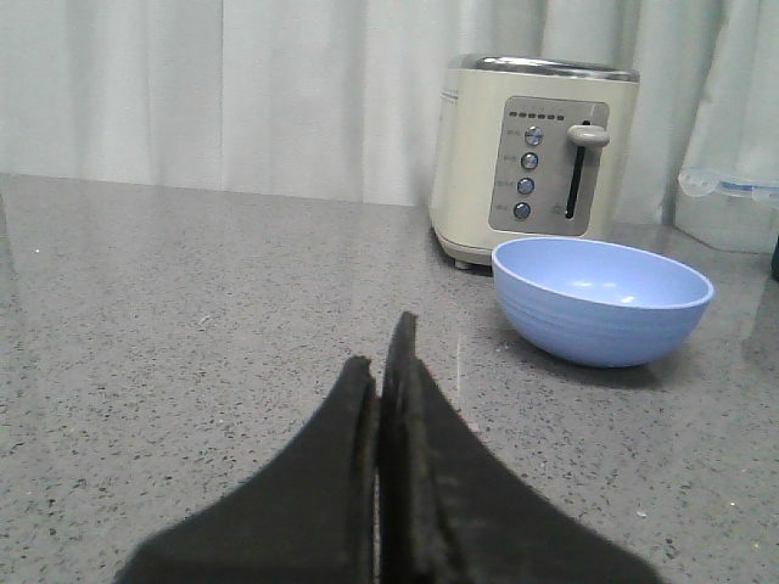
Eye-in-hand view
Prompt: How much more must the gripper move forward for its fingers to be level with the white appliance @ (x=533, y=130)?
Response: The white appliance @ (x=533, y=130) is 38.5 cm ahead.

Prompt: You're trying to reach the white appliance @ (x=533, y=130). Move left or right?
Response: Confirmed: right.

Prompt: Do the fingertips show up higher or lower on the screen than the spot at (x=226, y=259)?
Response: In the photo, the fingertips appear lower than the spot at (x=226, y=259).

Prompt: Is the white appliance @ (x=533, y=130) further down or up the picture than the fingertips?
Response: The white appliance @ (x=533, y=130) is further up in the picture.

